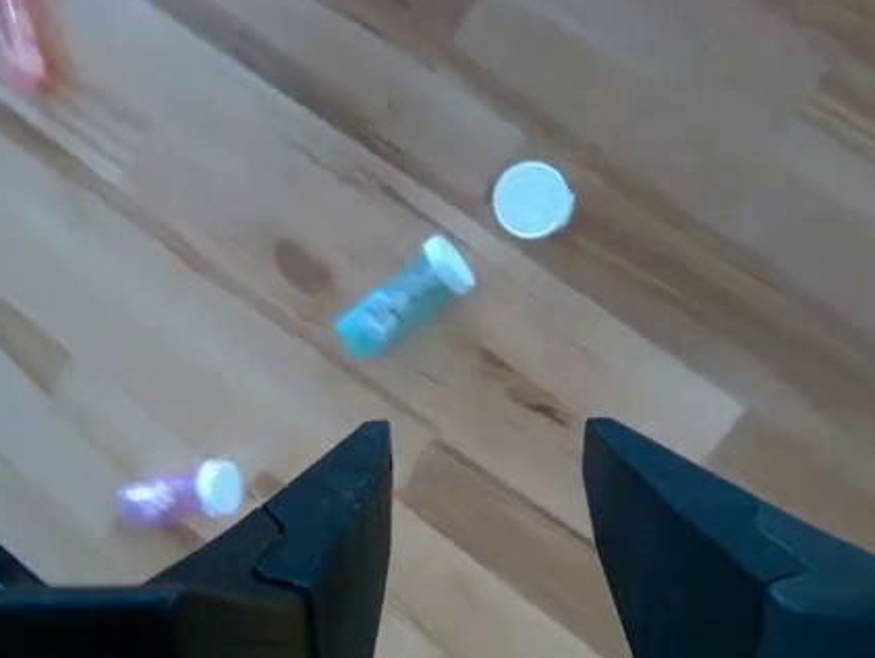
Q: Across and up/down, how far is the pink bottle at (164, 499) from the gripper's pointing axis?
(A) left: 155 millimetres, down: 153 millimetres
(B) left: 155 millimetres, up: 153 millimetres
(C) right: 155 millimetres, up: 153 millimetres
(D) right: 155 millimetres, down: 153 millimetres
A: A
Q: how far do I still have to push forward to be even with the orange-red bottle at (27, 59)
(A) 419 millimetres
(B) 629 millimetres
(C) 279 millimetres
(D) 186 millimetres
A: C
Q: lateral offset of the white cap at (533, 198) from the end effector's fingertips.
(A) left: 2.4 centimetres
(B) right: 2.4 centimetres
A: B
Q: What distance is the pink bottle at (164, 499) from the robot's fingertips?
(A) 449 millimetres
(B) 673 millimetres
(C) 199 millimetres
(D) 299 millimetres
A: D
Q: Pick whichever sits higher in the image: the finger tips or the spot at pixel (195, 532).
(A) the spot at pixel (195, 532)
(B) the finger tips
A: B
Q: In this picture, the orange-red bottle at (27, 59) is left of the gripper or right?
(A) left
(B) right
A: A
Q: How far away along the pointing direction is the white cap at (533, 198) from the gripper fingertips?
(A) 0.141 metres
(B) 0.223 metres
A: A
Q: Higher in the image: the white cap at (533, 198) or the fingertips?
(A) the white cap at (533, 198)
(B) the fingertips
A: A
